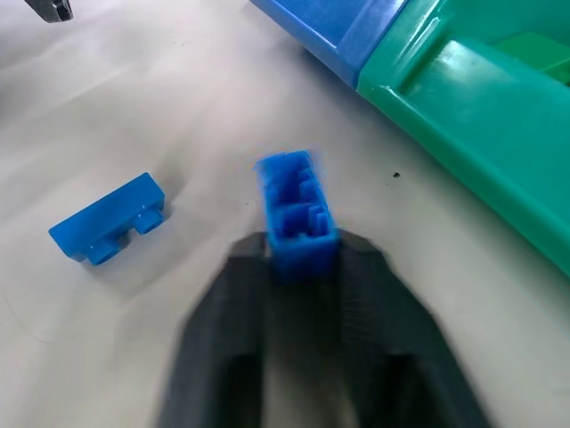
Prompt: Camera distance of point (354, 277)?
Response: 75 millimeters

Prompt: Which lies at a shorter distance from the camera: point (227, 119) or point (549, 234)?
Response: Point (549, 234)

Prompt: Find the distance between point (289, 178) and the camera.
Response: 98 millimeters

